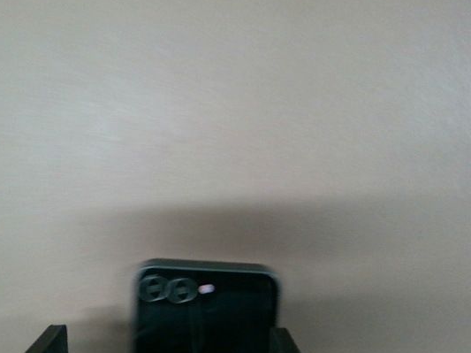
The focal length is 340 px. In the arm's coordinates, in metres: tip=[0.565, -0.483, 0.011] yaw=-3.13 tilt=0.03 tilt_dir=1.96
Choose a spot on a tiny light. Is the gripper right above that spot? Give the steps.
Tiny light: pixel (207, 289)
Going straight down, the gripper lands at: (169, 334)
Error right in the picture ≈ 0.019 m
Error up in the picture ≈ 0.021 m
Picture right, in the arm's axes = (cos(yaw), sin(yaw)) = (cos(-3.13), sin(-3.13)) = (-1.000, -0.012)
Picture up, in the arm's axes = (-sin(yaw), cos(yaw)) = (0.012, -1.000)
Move = error right × picture right + error up × picture up = 0.019 × (-1.000, -0.012) + 0.021 × (0.012, -1.000) = (-0.019, -0.021) m
Target = tip + move = (0.565, -0.483) + (-0.019, -0.021) = (0.546, -0.504) m
Distance to move = √((-0.019)² + (-0.021)²) = 0.028 m
Lined up (within 0.02 m)? 0.028 ≥ 0.02, so no
